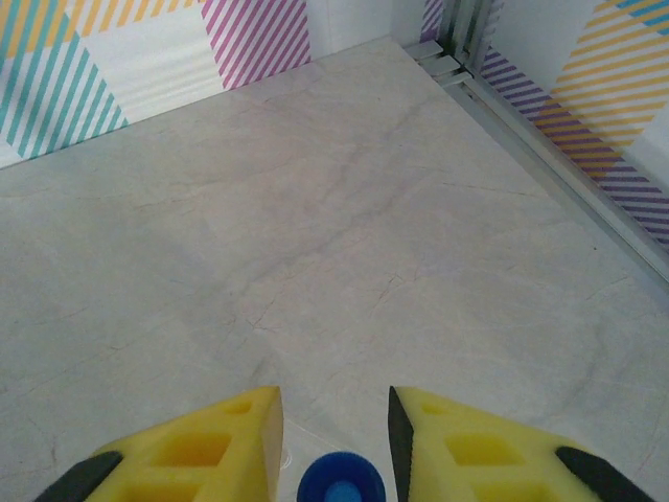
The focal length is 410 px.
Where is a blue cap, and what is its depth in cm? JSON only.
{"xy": [342, 476], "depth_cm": 7.2}
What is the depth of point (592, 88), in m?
0.344
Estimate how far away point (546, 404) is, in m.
0.232
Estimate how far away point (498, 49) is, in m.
0.413
